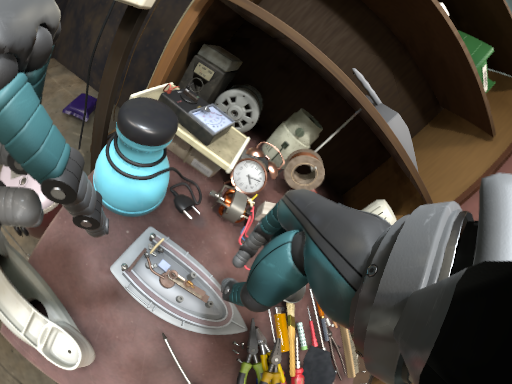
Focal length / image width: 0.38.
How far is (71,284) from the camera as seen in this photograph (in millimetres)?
137

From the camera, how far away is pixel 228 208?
0.322 m

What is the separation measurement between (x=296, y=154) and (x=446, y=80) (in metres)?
0.598

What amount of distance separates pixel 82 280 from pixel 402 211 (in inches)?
31.09

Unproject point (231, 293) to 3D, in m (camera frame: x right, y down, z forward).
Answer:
(-0.017, 0.072, 0.125)

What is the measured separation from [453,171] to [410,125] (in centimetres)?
29.5

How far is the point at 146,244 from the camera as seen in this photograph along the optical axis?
0.761 ft

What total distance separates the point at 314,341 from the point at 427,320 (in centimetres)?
39.3

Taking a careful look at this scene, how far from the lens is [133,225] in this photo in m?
0.238

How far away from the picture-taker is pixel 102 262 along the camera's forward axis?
180 millimetres

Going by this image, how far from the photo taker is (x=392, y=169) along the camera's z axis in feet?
2.172

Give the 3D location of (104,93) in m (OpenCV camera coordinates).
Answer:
(-0.251, -0.163, 0.228)

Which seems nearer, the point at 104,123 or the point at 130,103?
the point at 130,103

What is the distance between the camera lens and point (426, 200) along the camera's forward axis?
15.80 inches

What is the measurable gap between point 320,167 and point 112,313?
0.454 meters

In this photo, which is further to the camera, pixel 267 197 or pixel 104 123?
pixel 267 197

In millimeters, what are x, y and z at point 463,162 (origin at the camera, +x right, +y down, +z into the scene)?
(655, -93, 363)

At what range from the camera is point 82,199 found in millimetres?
54

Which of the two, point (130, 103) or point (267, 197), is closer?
point (130, 103)

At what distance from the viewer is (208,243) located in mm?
303

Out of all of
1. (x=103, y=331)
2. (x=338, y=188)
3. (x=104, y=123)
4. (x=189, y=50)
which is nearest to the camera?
(x=103, y=331)

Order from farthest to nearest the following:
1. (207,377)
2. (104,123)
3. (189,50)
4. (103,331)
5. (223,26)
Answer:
(223,26) → (189,50) → (104,123) → (207,377) → (103,331)

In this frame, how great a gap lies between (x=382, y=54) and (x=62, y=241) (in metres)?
0.941
